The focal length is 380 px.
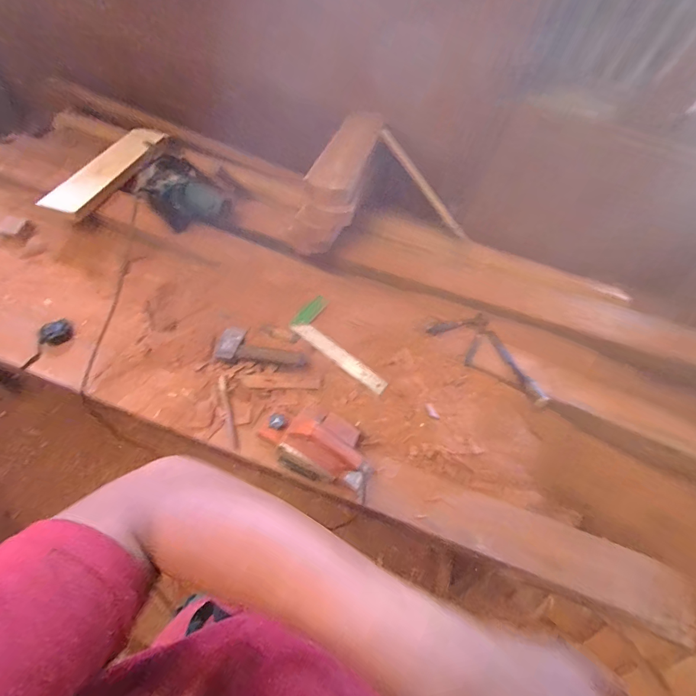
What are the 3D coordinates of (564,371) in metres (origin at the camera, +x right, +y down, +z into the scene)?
(0.656, 0.072, 1.143)

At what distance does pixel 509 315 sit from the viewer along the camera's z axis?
3.826ft

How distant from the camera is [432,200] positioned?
1.29m

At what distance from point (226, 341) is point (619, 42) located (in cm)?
158.7

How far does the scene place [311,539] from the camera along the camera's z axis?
0.24m

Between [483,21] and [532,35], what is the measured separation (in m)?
0.18

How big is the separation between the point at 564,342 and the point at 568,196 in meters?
0.77

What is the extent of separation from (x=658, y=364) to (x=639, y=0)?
1.12 metres

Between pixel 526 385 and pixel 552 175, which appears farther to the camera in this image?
pixel 552 175

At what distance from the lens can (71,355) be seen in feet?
3.33

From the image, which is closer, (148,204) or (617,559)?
(617,559)

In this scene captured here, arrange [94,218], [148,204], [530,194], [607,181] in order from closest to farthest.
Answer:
[148,204] → [94,218] → [607,181] → [530,194]

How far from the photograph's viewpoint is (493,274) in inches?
47.94

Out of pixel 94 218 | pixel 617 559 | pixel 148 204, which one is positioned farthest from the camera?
pixel 94 218

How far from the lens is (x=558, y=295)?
3.682 ft

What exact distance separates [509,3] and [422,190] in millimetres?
692

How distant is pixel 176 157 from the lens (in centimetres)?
118.3

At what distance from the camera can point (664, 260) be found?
4.575ft

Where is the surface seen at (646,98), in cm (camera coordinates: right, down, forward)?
(100.7, -84.1, 127.5)

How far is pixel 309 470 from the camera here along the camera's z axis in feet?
2.73

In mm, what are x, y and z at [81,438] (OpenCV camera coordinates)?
(-678, 230, 964)

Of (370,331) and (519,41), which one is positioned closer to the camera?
(370,331)

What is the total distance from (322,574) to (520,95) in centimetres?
171.6
